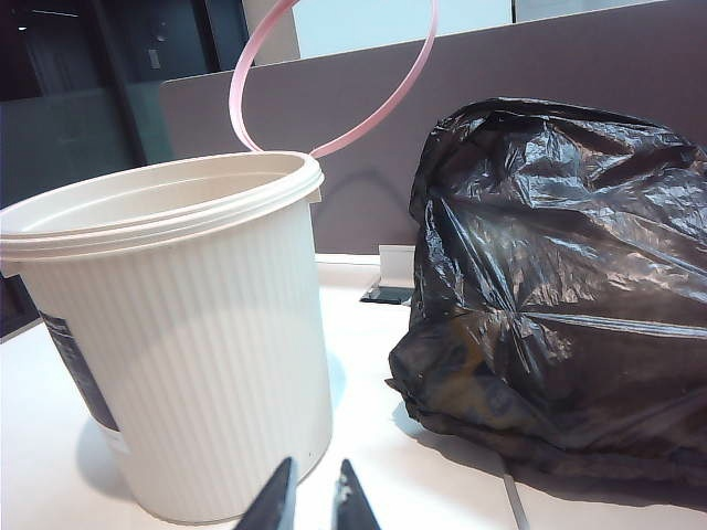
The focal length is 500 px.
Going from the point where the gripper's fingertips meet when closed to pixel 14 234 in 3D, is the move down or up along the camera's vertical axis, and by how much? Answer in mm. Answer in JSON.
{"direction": "up", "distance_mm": 54}

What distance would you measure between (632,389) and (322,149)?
0.318 metres

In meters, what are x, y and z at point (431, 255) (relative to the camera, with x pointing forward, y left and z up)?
(0.445, -0.063, 0.007)

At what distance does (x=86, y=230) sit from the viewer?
28.6cm

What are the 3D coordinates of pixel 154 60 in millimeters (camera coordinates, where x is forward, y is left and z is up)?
(3584, 1461, 1443)

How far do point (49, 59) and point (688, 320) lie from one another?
352.8 centimetres

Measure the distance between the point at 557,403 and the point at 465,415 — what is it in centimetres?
7.7

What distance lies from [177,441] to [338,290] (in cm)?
45.1

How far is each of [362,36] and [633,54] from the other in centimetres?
161.1

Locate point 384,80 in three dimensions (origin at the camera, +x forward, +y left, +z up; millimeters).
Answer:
(719, -36, 262)

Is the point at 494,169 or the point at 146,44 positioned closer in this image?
the point at 494,169

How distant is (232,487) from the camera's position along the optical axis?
39.2 cm

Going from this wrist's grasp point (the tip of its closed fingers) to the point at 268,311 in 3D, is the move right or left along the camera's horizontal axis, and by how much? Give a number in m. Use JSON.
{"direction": "left", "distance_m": 0.056}

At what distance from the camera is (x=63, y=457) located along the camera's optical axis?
503 millimetres

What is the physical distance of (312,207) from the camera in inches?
34.26

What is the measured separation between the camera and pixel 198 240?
12.06 inches

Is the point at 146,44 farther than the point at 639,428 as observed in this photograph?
Yes

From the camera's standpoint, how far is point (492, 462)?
424 mm

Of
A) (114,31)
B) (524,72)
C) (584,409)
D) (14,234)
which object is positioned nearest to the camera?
(14,234)

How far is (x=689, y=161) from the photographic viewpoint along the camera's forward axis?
0.415m

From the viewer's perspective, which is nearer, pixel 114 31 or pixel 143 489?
pixel 143 489

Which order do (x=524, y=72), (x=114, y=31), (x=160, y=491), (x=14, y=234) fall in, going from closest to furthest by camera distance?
(x=14, y=234)
(x=160, y=491)
(x=524, y=72)
(x=114, y=31)

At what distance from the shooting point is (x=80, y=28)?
10.210 feet

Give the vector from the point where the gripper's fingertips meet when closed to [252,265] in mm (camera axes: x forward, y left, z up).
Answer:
(241, 63, 36)

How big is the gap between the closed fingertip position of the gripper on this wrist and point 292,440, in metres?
0.333

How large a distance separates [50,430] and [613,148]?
0.631 meters

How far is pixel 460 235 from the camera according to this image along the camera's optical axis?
1.409 feet
